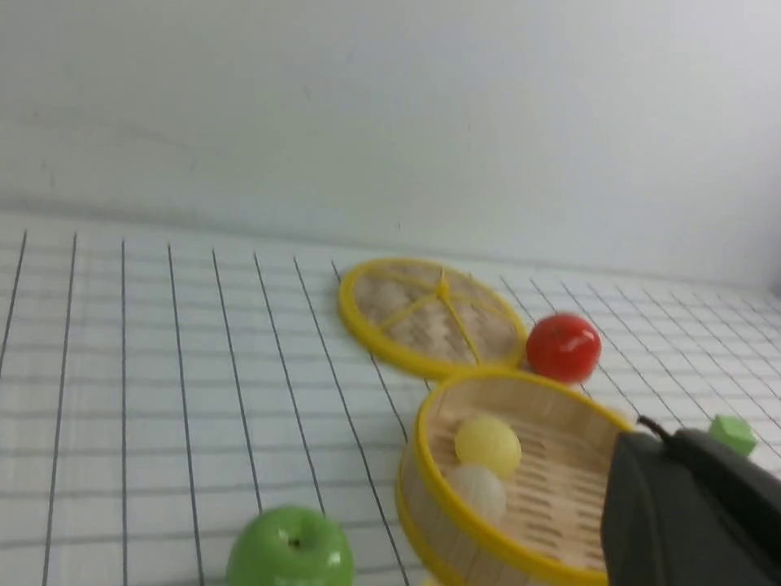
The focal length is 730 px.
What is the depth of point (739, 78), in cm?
97.6
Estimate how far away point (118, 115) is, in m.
0.79
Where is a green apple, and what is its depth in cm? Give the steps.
Pixel: (290, 552)
Edge pixels: (233, 546), (348, 546)
Size in the image = 348 - 233 = 115 px
Actual size: about 7.2 cm
Distance from the camera = focal length * actual size / size in the image = 730 * 7.2 / 115 = 45.7 cm
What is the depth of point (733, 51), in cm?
95.0
